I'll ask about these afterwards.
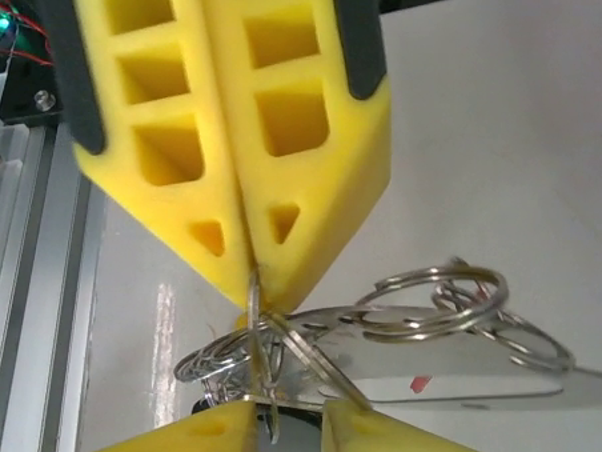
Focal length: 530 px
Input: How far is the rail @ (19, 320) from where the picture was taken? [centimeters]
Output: around 27.3 centimetres
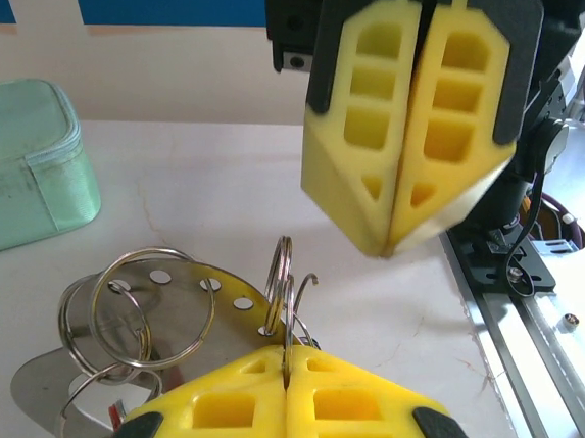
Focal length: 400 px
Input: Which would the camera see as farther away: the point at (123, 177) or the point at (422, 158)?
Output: the point at (123, 177)
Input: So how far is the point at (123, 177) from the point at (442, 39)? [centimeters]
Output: around 45.5 centimetres
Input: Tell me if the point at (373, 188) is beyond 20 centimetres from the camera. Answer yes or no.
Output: no
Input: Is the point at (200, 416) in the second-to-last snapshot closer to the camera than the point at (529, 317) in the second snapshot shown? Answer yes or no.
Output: yes
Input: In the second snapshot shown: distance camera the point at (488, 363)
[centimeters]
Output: around 28.4 centimetres
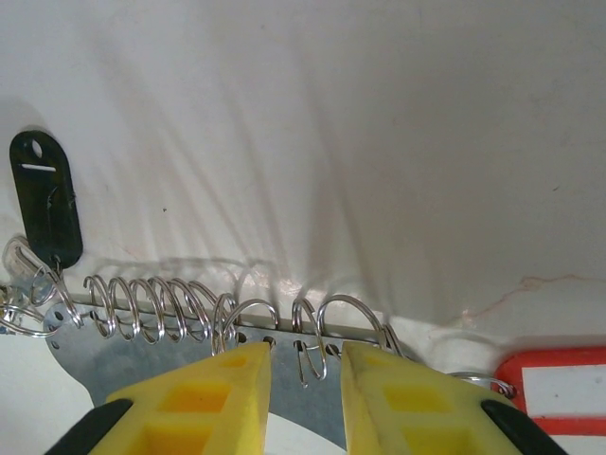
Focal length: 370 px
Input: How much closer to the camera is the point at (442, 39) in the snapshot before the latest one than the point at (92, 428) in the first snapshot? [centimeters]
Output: 14.0 centimetres
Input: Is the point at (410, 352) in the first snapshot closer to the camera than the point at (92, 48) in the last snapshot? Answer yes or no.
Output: no
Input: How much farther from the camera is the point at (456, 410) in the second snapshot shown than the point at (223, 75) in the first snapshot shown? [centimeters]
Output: 17.5 centimetres
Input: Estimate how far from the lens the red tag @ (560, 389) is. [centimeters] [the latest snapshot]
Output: around 9.9 centimetres
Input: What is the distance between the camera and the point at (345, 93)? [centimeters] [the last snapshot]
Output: around 8.9 centimetres
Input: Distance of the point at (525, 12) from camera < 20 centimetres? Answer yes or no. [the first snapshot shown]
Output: no
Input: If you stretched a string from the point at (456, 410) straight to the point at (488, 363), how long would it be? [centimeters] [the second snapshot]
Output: around 4.9 centimetres
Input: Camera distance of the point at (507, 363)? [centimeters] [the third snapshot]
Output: around 9.9 centimetres
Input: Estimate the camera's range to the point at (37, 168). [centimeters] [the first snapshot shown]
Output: around 32.2 centimetres
